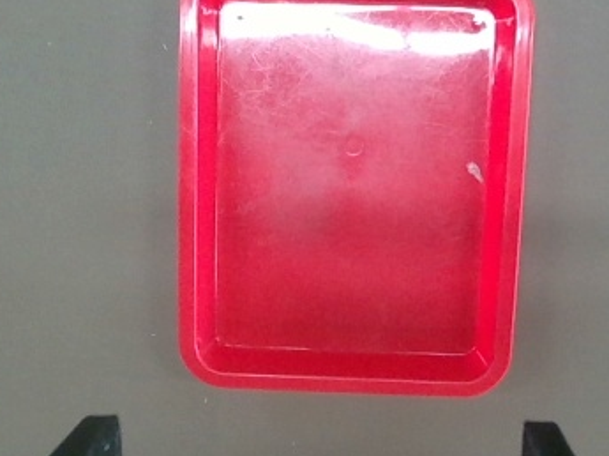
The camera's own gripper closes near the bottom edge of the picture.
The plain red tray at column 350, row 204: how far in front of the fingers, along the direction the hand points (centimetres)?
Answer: 39.5 centimetres
